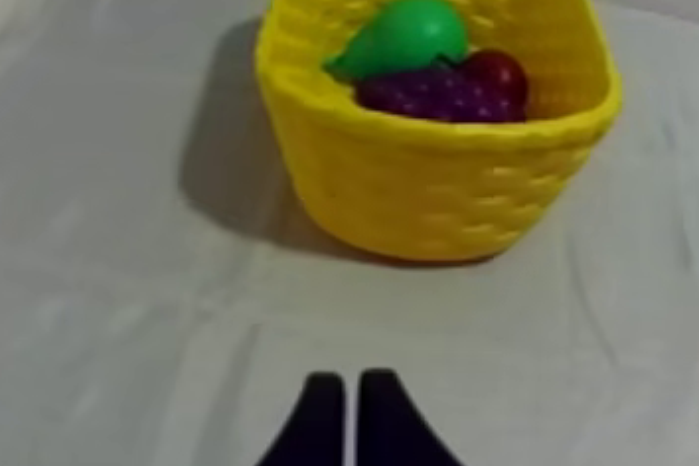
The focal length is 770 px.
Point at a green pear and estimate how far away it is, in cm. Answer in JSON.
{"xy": [401, 26], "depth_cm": 49.0}
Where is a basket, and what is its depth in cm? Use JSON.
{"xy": [431, 186], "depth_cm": 36.3}
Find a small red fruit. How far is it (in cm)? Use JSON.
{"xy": [500, 74], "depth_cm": 47.2}
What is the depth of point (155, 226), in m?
0.437
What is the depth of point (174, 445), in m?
0.340
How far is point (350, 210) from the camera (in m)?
0.393
